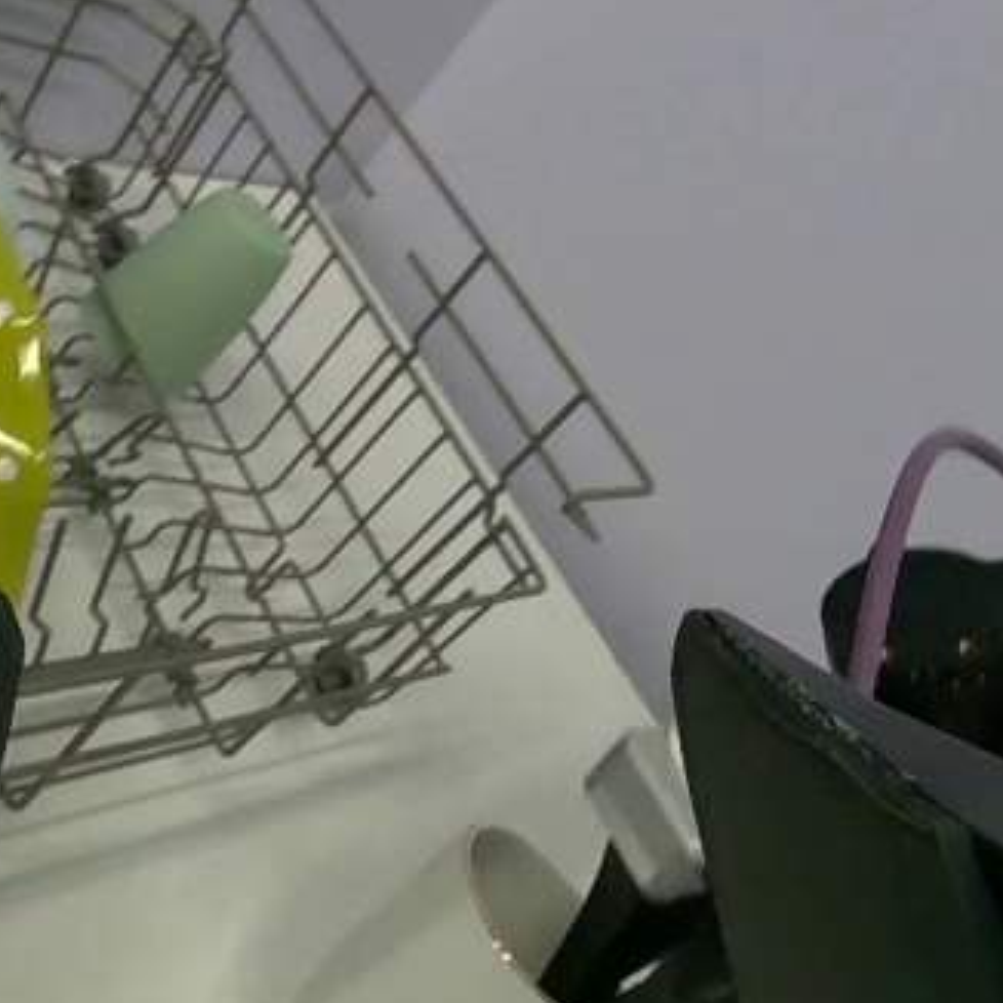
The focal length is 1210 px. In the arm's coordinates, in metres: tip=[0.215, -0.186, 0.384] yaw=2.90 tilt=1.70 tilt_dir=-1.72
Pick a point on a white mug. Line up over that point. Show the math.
White mug: at (401, 1001)
Going straight down, the gripper lands: left of the picture
Gap right in the picture ≈ 0.200 m
Gap up in the picture ≈ 0.108 m
Picture right, in the arm's axes = (cos(yaw), sin(yaw)) = (cos(2.90), sin(2.90)) = (-0.971, 0.239)
Picture up, in the arm's axes = (-sin(yaw), cos(yaw)) = (-0.239, -0.971)
Move = gap right × picture right + gap up × picture up = 0.200 × (-0.971, 0.239) + 0.108 × (-0.239, -0.971) = (-0.220, -0.057) m
Target = tip + move = (0.215, -0.186) + (-0.220, -0.057) = (-0.005, -0.243) m
Length of the move = √((-0.220)² + (-0.057)²) = 0.227 m
Lined up already (within 0.02 m)? 0.227 ≥ 0.02, so no
